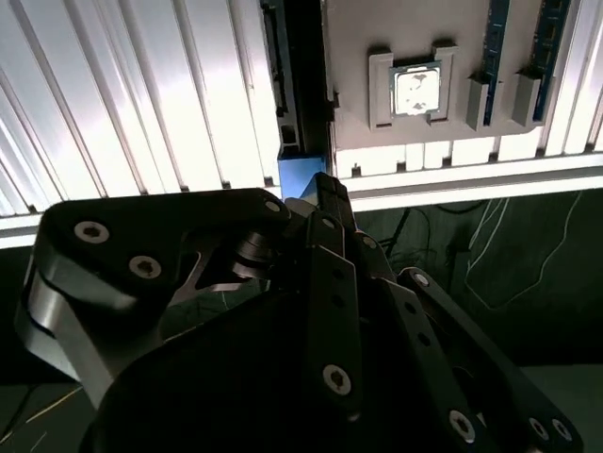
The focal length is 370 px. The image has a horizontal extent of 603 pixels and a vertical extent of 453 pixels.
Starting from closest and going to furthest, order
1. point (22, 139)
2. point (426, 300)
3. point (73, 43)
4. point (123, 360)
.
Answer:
point (123, 360) < point (426, 300) < point (73, 43) < point (22, 139)

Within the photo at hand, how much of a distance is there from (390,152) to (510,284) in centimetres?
144.2

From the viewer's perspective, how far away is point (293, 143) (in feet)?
0.53

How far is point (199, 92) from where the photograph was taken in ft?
0.99

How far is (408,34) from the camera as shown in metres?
0.27

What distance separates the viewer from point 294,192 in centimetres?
16.9

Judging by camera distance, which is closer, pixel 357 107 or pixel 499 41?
pixel 499 41

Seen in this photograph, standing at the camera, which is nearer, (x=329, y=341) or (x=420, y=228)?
(x=329, y=341)

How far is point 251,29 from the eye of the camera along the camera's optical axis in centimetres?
27.6

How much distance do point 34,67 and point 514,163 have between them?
40.8 centimetres

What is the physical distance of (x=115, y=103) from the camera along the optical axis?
1.006ft

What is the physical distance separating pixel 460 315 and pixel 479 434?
1.86 inches

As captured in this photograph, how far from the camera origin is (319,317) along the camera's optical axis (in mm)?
77

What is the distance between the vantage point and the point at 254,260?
0.11 meters

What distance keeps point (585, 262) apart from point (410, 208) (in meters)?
0.80

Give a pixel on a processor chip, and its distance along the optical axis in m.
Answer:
(415,90), 0.277 m

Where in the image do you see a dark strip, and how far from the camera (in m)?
[302,86], 0.147 m

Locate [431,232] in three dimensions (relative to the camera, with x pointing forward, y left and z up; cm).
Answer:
(136.3, -47.9, -2.9)

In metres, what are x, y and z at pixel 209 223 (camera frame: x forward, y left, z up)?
(0.093, 0.023, 0.000)
